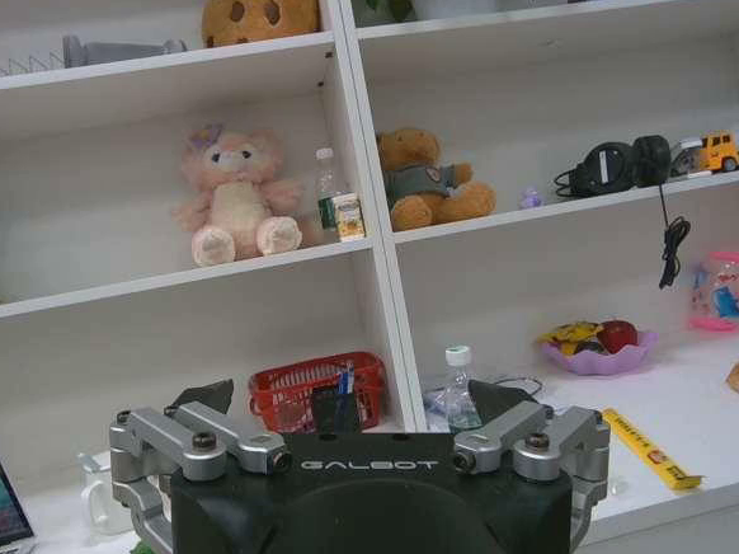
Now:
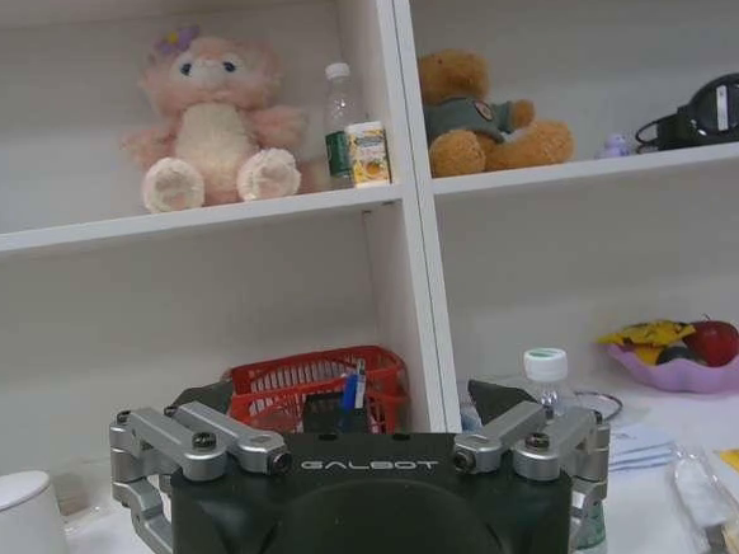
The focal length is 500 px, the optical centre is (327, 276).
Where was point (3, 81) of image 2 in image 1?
[77, 168]
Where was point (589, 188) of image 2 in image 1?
[523, 222]
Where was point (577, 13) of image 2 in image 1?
[505, 90]
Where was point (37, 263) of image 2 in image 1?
[106, 301]
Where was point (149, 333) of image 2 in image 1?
[191, 349]
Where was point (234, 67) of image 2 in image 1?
[250, 154]
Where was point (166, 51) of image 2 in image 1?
[200, 144]
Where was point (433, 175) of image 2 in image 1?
[394, 230]
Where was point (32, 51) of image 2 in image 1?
[98, 144]
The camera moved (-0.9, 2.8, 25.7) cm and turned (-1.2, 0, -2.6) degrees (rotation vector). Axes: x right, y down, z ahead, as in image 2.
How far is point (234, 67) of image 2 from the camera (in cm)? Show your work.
Match in image 1: (250, 154)
Lens distortion: small
Without the rotation = (250, 154) rotated by (1.2, 0, 2.6) degrees = (255, 139)
Shift in y = 139 − 67 = 72 px
Pixels from centre = 139 − 276 = -137 px
Depth = (focal length × move down − pixels from centre × move ahead) ÷ shift = (500 × 2.8 − (-137) × 25.7) ÷ 72 = (1400 − (-3520.9)) ÷ 72 = 4920.9 ÷ 72 = 68.3 cm
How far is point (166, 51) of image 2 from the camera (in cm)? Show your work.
Match in image 1: (200, 144)
Lens distortion: small
Without the rotation = (200, 144) rotated by (1.2, 0, 2.6) degrees = (206, 127)
Shift in y = 127 − 51 = 76 px
Pixels from centre = 127 − 276 = -149 px
Depth = (focal length × move down − pixels from centre × move ahead) ÷ shift = (500 × 2.8 − (-149) × 25.7) ÷ 76 = (1400 − (-3829.3)) ÷ 76 = 5229.3 ÷ 76 = 68.8 cm
